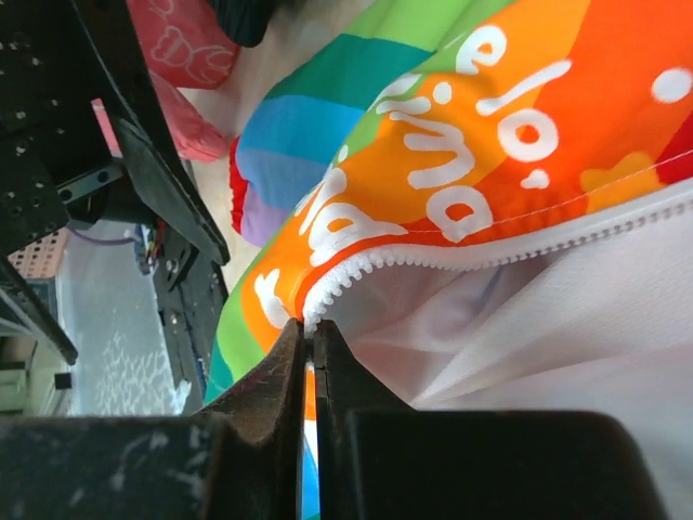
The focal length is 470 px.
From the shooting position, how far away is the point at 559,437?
0.033 m

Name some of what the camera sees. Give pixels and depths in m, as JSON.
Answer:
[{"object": "white zipper teeth", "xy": [430, 255], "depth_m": 0.138}]

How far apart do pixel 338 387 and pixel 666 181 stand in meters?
0.109

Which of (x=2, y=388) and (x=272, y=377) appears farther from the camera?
(x=2, y=388)

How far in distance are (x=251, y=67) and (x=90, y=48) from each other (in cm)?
19.1

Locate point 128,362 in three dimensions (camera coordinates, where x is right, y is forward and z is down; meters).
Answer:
(-0.253, 0.529, 0.119)

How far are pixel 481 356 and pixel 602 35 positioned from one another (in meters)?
0.107

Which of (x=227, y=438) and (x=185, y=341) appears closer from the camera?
(x=227, y=438)

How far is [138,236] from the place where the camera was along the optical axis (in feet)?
1.741

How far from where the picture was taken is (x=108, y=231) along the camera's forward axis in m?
0.623

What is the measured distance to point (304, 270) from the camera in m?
0.133

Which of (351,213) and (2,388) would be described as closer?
(351,213)

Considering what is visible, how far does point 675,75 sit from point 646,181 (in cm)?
2.8

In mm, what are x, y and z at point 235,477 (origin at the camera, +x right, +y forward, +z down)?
(-10, 41, 19)

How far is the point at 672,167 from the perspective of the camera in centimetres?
13.1

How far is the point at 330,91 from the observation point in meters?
0.257

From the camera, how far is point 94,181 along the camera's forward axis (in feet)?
0.746

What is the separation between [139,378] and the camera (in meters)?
0.496
